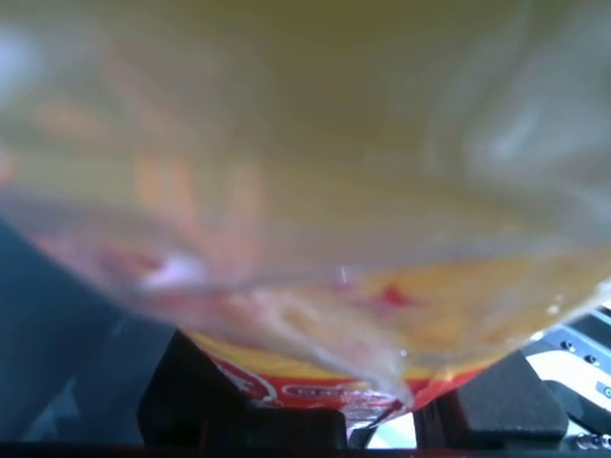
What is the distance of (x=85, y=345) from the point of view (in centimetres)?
25.0

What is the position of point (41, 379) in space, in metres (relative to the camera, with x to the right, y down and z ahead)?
(-0.154, 0.088, 0.238)

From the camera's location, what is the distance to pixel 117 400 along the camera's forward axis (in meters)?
0.24

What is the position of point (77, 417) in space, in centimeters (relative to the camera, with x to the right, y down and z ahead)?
(-12.9, 10.7, 23.1)

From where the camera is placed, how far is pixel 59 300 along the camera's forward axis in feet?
0.86

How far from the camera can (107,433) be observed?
229 mm

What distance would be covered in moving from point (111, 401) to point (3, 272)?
11.5cm

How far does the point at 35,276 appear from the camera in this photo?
0.27m

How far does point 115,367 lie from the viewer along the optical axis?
0.25 m

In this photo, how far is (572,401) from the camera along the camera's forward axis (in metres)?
0.35

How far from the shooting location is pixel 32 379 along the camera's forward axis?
0.24 meters

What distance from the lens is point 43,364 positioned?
0.24 meters

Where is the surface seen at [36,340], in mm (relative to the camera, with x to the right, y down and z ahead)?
(-164, 68, 248)
